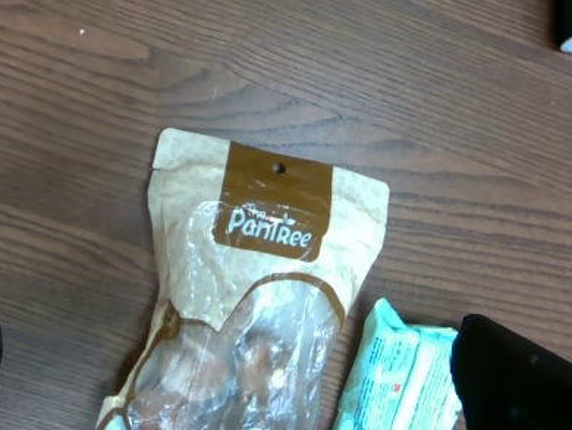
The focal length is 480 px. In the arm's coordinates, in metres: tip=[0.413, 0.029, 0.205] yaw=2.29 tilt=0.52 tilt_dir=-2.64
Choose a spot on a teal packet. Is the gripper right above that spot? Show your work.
Teal packet: pixel (401, 398)
Going straight down, the gripper lands at: (181, 240)
Error right in the image ≈ 0.135 m
Error up in the image ≈ -0.097 m
Image right, in the arm's axes = (cos(yaw), sin(yaw)) = (cos(2.29), sin(2.29)) = (-0.659, 0.752)
Image up, in the arm's axes = (-sin(yaw), cos(yaw)) = (-0.752, -0.659)
Move = error right × image right + error up × image up = 0.135 × (-0.659, 0.752) + (-0.097) × (-0.752, -0.659) = (-0.016, 0.165) m
Target = tip + move = (0.413, 0.029) + (-0.016, 0.165) = (0.397, 0.194) m
Length of the move = √((-0.016)² + 0.165²) = 0.166 m
Lined up (within 0.02 m)? 0.166 ≥ 0.02, so no
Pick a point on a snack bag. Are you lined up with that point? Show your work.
Snack bag: pixel (270, 219)
Going straight down, the gripper lands at: (181, 240)
Error right in the image ≈ 0.053 m
Error up in the image ≈ 0.012 m
Image right, in the arm's axes = (cos(yaw), sin(yaw)) = (cos(2.29), sin(2.29)) = (-0.659, 0.752)
Image up, in the arm's axes = (-sin(yaw), cos(yaw)) = (-0.752, -0.659)
Move = error right × image right + error up × image up = 0.053 × (-0.659, 0.752) + 0.012 × (-0.752, -0.659) = (-0.044, 0.032) m
Target = tip + move = (0.413, 0.029) + (-0.044, 0.032) = (0.369, 0.061) m
Length of the move = √((-0.044)² + 0.032²) = 0.054 m
Lined up (within 0.02 m)? 0.054 ≥ 0.02, so no
